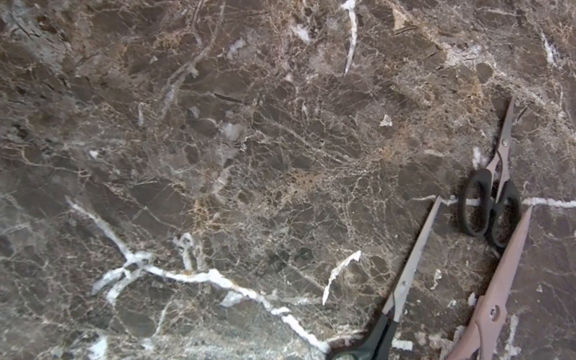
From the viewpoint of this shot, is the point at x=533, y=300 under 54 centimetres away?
Yes

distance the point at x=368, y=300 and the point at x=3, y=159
22.5 centimetres

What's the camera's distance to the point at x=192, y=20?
20.5 centimetres

